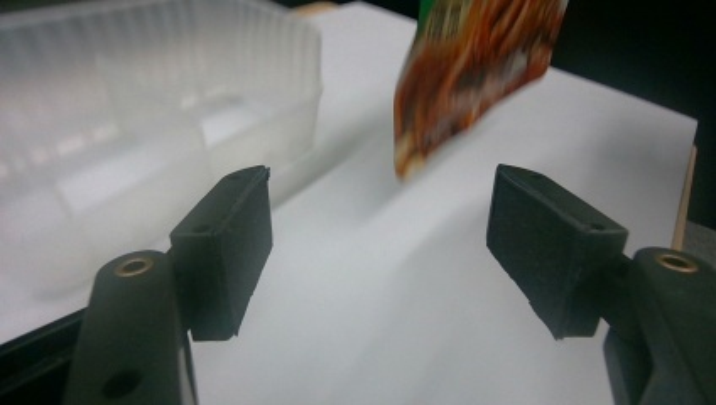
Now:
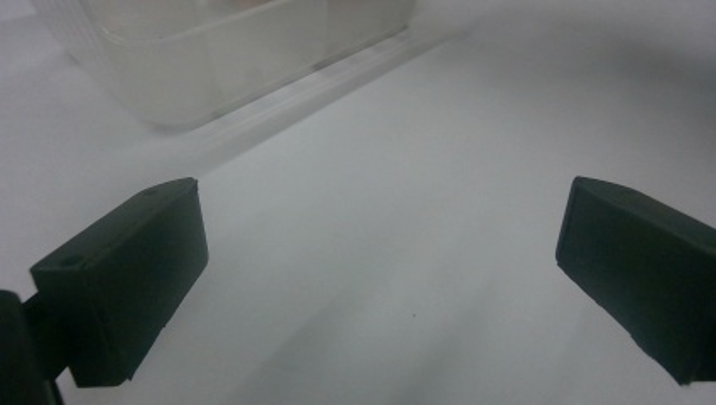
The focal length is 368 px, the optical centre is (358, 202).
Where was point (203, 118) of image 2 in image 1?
[89, 276]
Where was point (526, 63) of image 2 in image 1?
[420, 178]
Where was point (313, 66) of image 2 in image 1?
hidden
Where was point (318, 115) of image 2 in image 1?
hidden
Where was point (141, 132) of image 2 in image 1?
[24, 295]
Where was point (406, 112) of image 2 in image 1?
[292, 249]
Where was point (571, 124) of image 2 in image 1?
[448, 249]
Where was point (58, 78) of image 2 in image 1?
out of view
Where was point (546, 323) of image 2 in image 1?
out of view
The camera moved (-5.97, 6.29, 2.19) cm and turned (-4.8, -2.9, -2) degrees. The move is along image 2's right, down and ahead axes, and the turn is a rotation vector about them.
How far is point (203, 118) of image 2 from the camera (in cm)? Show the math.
In image 1: (89, 276)
Lens distortion: small
Without the rotation = (89, 276) rotated by (4.8, 2.9, 2) degrees = (118, 234)
Disparity in y = 234 - 118 = 116 px
Pixels from centre = 234 - 202 = 32 px
Depth = (focal length × move down - pixels from centre × move ahead) / disparity = (368 × 6.29 - 32 × 2.19) / 116 = (2314.72 - 70.08) / 116 = 2244.64 / 116 = 19.4 cm
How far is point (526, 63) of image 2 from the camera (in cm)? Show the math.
In image 1: (420, 178)
Lens distortion: small
Without the rotation = (420, 178) rotated by (4.8, 2.9, 2) degrees = (441, 149)
Disparity in y = 149 - 63 = 86 px
Pixels from centre = 149 - 202 = -53 px
Depth = (focal length × move down - pixels from centre × move ahead) / disparity = (368 × 6.29 - (-53) × 2.19) / 86 = (2314.72 - (-116.07)) / 86 = 2430.79 / 86 = 28.3 cm
